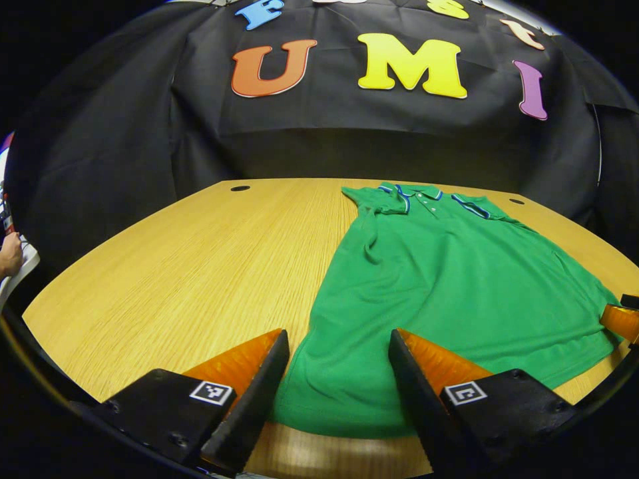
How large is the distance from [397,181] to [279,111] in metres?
0.458

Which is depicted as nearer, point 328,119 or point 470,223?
point 470,223

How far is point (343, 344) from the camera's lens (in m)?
0.132

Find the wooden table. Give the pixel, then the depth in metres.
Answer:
[190,265], 0.228 metres

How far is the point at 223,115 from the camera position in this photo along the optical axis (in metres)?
0.577

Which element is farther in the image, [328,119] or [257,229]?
[328,119]

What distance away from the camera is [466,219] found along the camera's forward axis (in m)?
0.307

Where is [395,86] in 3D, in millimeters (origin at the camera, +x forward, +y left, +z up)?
(466, -213, 546)

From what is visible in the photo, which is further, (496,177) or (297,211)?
(496,177)

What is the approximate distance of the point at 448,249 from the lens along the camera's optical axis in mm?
224

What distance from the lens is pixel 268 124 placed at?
1.917 feet

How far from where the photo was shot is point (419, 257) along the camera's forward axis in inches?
8.74

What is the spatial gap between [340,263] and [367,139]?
1.714ft

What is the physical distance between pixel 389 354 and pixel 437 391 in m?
0.063

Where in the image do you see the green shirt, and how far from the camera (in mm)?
(448, 279), 180 mm

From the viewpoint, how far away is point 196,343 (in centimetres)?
13.1

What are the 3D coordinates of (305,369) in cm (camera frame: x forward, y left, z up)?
(11.5, 1.2, -9.5)

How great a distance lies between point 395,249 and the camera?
0.239 m

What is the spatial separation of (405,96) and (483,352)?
0.721 metres
